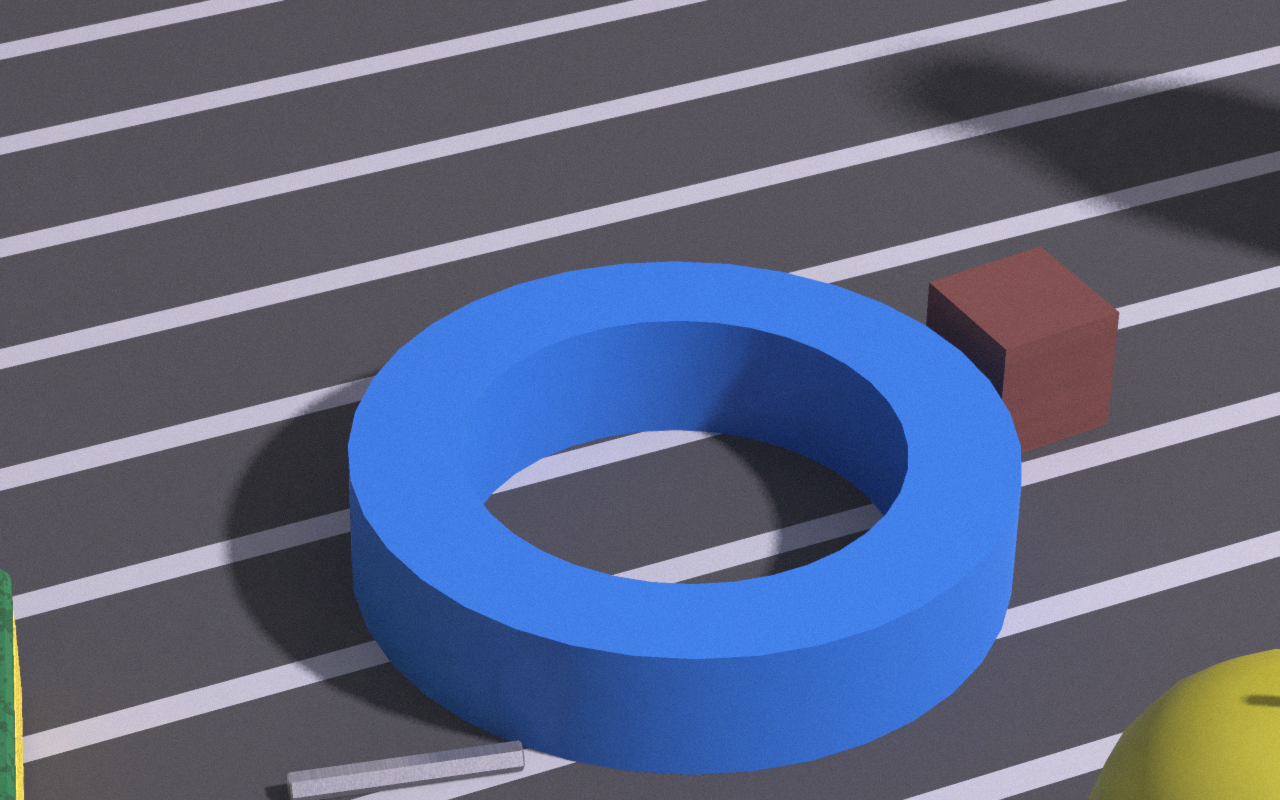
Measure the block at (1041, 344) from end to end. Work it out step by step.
Physical span ≈ 3.7 cm
Opposite edges: (982, 265), (1102, 425)
Apparent span = √((1102 − 982)² + (425 − 265)²) = 200 px
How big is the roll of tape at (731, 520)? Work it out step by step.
Physical span ≈ 11.1 cm
Opposite edges: (350, 500), (1016, 535)
Apparent span = √((1016 − 350)² + (535 − 500)²) = 667 px
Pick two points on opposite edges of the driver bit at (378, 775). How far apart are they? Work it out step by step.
Physical span ≈ 3.8 cm
Opposite edges: (288, 788), (523, 755)
Apparent span = √((523 − 288)² + (788 − 755)²) = 237 px
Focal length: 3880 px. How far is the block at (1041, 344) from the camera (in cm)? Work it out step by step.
Distance = focal length × physical span / apparent span = 3880 × 3.7 / 200 = 71.8 cm
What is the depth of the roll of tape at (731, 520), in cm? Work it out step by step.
Distance = focal length × physical span / apparent span = 3880 × 11.1 / 667 = 64.6 cm
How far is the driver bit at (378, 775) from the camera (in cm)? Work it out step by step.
Distance = focal length × physical span / apparent span = 3880 × 3.8 / 237 = 62.2 cm
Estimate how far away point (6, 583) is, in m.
0.622
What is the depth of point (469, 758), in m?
0.622
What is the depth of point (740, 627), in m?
0.619
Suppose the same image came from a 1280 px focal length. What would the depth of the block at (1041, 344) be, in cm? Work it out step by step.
Distance = focal length × physical span / apparent span = 1280 × 3.7 / 200 = 23.7 cm
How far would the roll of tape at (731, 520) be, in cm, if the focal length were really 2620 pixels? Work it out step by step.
Distance = focal length × physical span / apparent span = 2620 × 11.1 / 667 = 43.6 cm
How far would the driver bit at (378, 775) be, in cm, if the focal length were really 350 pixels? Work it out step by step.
Distance = focal length × physical span / apparent span = 350 × 3.8 / 237 = 5.6 cm
